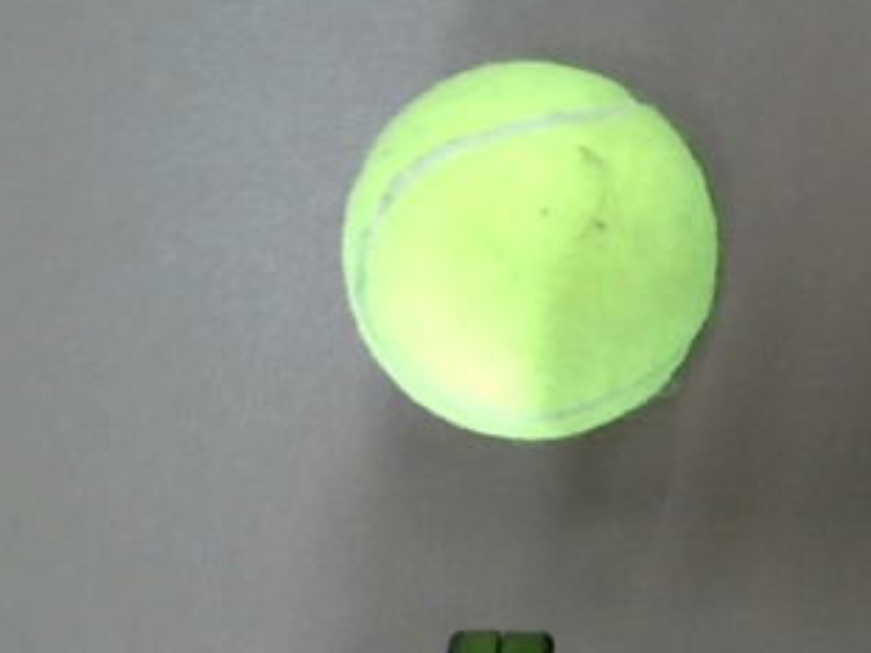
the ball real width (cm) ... 6.3
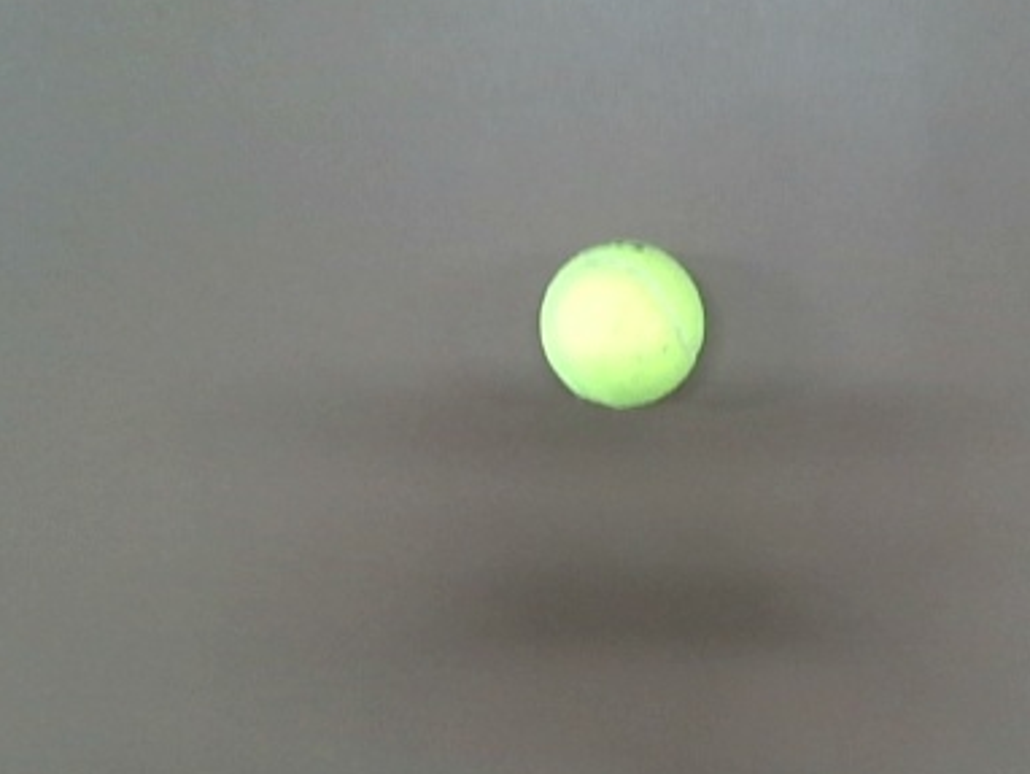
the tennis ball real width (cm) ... 6.6
